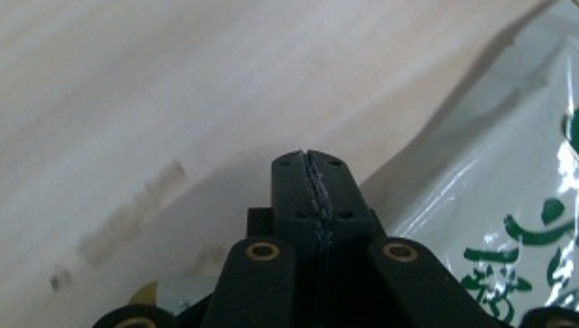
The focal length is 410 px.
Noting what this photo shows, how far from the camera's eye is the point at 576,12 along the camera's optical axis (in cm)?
13.9

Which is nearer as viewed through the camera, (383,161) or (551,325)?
(551,325)

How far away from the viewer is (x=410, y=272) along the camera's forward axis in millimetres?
70

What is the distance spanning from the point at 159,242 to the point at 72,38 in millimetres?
72

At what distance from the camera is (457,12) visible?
0.452ft

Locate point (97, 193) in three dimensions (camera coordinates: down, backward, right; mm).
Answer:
(9, -119, -57)

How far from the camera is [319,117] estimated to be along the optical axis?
0.129m

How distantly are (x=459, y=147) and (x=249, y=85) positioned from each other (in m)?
0.067

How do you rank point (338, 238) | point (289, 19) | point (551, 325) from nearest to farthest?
point (551, 325) < point (338, 238) < point (289, 19)

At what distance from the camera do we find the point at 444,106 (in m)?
0.132

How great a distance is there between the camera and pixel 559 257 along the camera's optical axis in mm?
116

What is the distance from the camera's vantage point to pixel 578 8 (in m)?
0.139

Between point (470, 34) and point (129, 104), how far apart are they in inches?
4.44

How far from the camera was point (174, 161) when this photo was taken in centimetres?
12.2

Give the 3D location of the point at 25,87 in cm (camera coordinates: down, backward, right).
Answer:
(-2.4, -12.4, -8.3)

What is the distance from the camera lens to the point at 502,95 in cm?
13.2

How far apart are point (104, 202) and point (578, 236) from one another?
0.472ft

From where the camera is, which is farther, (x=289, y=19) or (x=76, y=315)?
(x=289, y=19)

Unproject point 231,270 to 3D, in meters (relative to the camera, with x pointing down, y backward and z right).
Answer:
(0.018, -0.070, -0.010)

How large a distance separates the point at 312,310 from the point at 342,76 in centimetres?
7.6

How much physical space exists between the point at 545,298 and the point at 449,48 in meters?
0.079

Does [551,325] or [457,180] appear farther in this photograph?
[457,180]

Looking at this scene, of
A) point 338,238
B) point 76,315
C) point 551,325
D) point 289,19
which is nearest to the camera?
point 551,325
